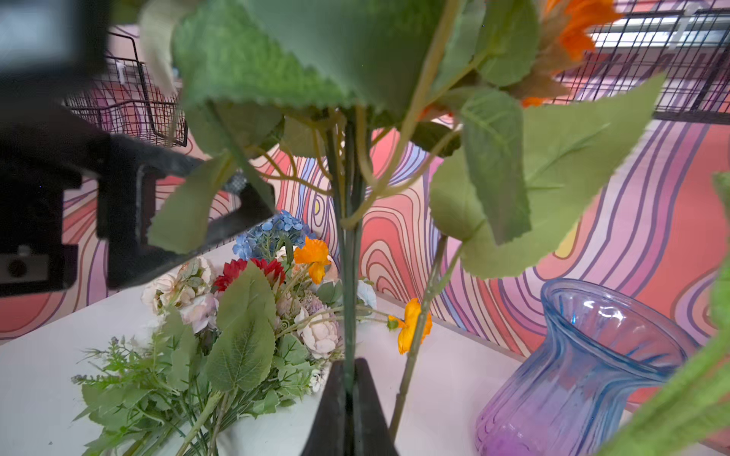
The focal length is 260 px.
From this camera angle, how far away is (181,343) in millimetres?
274

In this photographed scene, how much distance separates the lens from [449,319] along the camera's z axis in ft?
1.73

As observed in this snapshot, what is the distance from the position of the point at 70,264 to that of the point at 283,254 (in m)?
0.38

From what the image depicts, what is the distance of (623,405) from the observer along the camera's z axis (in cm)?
20.5

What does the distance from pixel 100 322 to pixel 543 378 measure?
0.64m

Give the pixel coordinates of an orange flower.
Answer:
(572,31)

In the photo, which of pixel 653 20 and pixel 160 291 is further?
pixel 160 291

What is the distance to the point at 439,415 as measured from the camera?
0.35 m

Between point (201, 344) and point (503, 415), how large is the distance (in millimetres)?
357

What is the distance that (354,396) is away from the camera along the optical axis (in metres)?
0.07

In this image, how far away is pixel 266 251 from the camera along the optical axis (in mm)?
570

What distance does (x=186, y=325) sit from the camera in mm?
287

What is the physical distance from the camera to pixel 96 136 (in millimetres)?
118

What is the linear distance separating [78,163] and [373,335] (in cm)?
44.0

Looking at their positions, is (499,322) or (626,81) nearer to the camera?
(626,81)

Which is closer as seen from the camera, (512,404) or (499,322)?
(512,404)

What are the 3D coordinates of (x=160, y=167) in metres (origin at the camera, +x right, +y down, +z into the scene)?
(-0.090, -0.027, 0.122)

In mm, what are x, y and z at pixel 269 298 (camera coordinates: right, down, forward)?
(-104, 86, 331)
